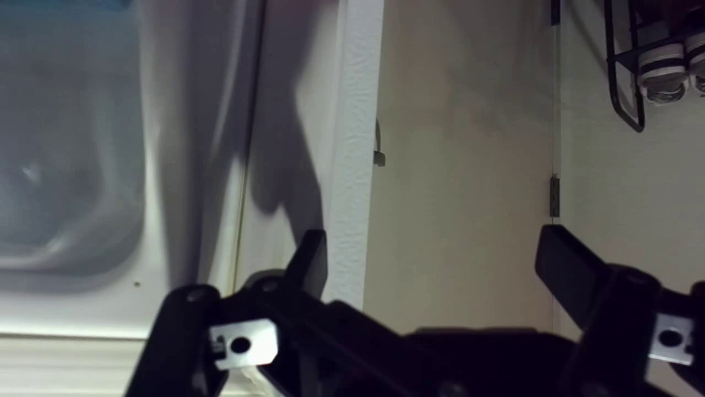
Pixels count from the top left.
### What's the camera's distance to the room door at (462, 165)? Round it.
around 40 inches

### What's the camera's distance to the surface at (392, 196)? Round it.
around 34 inches

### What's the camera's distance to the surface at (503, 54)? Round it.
around 46 inches

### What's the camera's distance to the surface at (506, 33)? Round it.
around 47 inches

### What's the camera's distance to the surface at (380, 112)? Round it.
around 33 inches

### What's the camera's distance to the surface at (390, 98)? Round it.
around 34 inches

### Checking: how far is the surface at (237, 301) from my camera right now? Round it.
around 4 inches

